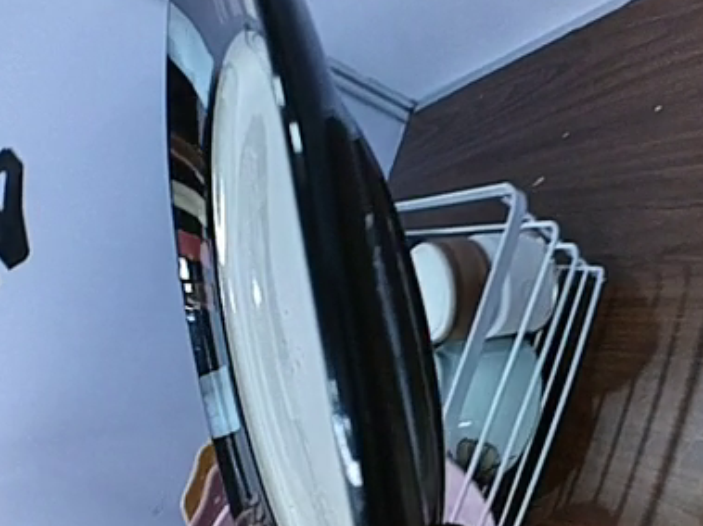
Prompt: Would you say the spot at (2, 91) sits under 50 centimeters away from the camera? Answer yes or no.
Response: no

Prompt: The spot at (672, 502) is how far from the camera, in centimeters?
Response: 30.5

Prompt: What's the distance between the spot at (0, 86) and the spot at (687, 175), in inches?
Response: 32.0

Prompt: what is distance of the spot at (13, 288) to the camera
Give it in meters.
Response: 0.743

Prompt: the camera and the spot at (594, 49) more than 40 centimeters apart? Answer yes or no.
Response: yes

